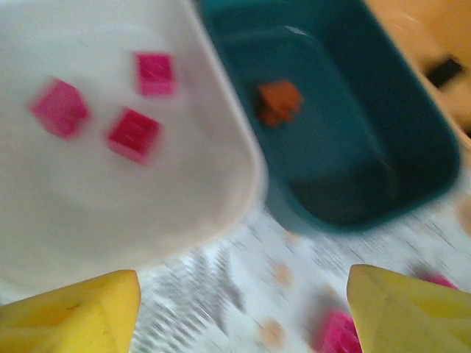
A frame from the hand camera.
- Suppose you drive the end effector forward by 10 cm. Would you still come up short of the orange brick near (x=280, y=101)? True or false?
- true
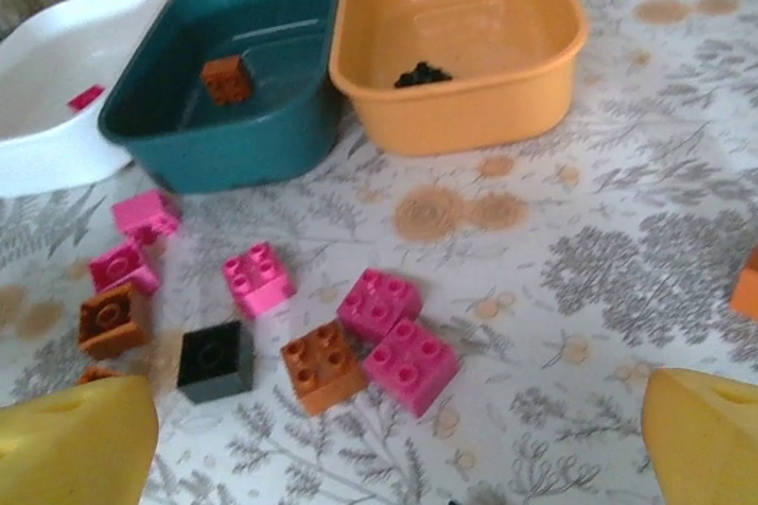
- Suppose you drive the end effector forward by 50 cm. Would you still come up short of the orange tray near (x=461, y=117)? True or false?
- false
